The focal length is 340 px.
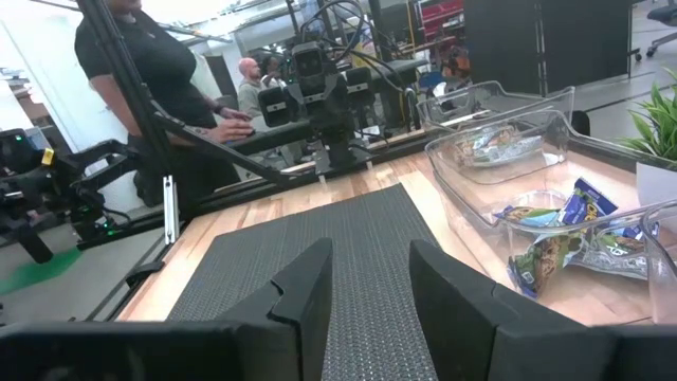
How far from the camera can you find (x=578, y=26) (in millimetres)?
3451

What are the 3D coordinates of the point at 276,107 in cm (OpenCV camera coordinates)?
(-10.7, -14.4, 57.6)

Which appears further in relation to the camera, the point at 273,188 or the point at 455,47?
the point at 455,47

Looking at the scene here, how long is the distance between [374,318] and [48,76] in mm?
4191

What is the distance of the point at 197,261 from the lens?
57.1cm

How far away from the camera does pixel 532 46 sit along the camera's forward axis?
3.532m

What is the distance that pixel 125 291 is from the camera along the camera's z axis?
546mm

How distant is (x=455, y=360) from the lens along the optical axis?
74 millimetres

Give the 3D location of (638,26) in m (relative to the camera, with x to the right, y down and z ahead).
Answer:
(3.274, -1.831, 3.757)

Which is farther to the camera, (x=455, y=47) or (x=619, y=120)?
(x=455, y=47)

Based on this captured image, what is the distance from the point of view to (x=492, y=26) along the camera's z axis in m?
3.779

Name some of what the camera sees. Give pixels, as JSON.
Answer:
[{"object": "person", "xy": [148, 64]}]

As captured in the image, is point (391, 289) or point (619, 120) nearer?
point (391, 289)

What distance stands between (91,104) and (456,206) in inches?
165.81

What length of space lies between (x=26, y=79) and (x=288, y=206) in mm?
3830

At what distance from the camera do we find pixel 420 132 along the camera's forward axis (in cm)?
83.5

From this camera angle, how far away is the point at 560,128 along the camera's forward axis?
534mm

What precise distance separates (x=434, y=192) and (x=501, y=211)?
13.0cm
